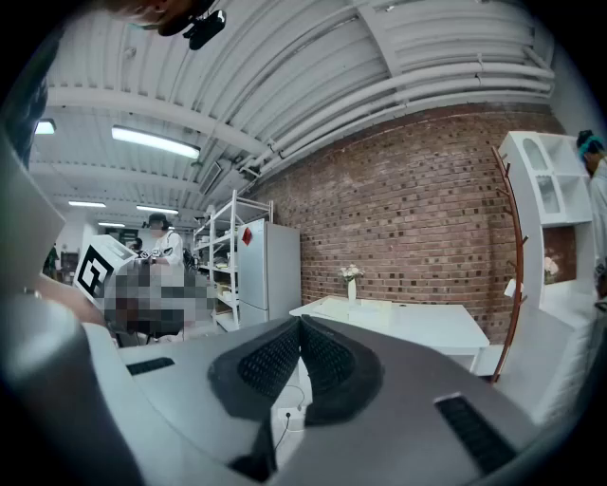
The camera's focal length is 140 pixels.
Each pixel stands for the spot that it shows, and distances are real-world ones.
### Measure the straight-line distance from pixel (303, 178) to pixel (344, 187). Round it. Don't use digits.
sixty-three centimetres

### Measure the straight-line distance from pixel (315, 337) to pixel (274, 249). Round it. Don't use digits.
one hundred thirty centimetres

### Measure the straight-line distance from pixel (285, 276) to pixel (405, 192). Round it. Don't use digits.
one hundred thirty-eight centimetres

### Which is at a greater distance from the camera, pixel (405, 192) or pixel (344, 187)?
pixel (344, 187)

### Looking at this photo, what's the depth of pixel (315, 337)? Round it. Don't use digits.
eight centimetres

